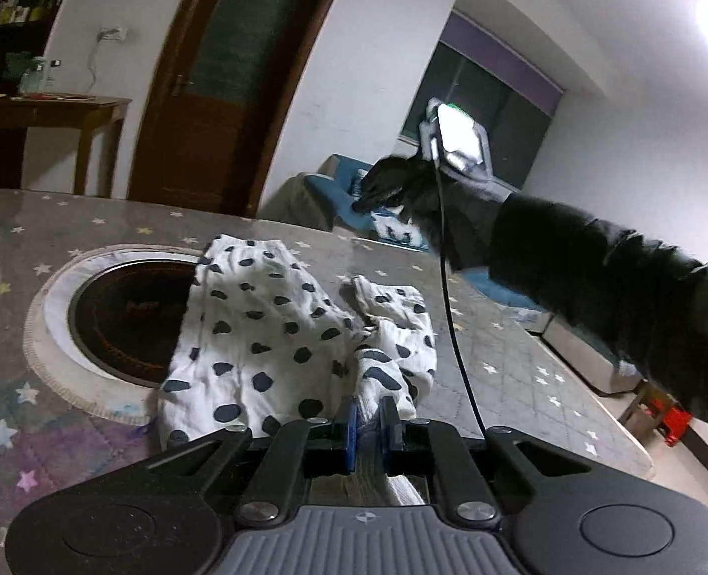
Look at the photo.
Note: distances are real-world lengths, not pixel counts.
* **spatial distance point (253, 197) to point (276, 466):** 2380 millimeters
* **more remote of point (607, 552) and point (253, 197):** point (253, 197)
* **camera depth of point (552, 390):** 473 millimeters
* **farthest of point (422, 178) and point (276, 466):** point (422, 178)
